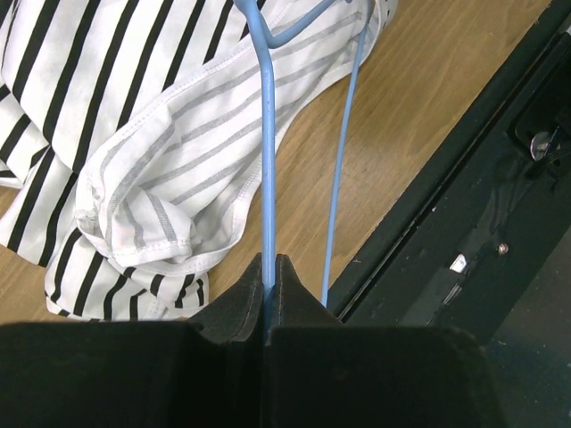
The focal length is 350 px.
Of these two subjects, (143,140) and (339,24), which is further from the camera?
(339,24)

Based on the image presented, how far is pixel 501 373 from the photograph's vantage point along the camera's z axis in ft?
1.072

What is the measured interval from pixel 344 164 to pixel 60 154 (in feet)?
0.651

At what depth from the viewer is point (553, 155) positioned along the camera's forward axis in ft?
1.032

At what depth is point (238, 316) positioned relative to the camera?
0.082 m

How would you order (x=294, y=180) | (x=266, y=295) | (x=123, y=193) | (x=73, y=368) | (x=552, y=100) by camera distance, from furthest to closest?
(x=552, y=100) > (x=294, y=180) > (x=123, y=193) > (x=266, y=295) > (x=73, y=368)

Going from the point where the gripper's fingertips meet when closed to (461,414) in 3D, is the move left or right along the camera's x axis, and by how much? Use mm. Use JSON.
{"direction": "right", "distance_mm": 21}

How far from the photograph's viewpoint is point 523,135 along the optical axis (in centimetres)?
31.1

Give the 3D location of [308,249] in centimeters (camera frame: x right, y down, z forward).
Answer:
(1.7, 2.5, 28.6)

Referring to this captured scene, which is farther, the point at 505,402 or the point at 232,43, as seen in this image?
the point at 505,402

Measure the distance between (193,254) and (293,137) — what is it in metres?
0.122

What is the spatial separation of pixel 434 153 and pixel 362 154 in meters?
0.067

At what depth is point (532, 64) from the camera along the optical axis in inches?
12.51

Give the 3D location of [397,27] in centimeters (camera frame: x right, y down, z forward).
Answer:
(9.1, -15.9, 28.8)

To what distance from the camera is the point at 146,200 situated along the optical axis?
0.208 metres

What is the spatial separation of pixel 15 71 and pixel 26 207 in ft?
0.248

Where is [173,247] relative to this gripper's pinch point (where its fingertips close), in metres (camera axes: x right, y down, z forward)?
(-0.058, -0.002, 0.049)

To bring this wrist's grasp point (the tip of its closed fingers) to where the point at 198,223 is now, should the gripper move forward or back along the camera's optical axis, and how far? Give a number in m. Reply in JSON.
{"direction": "forward", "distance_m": 0.092}

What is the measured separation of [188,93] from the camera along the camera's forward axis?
22.5 centimetres

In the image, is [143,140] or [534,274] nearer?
[143,140]

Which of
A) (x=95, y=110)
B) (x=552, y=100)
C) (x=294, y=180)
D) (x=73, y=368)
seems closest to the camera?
(x=73, y=368)

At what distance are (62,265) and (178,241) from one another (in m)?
0.082

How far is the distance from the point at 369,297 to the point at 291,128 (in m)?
0.157

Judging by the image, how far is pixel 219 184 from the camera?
233 mm

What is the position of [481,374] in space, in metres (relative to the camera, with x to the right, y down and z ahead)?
(0.017, 0.014, 0.031)

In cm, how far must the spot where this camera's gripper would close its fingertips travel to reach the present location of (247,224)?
13.0

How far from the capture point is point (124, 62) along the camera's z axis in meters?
0.218
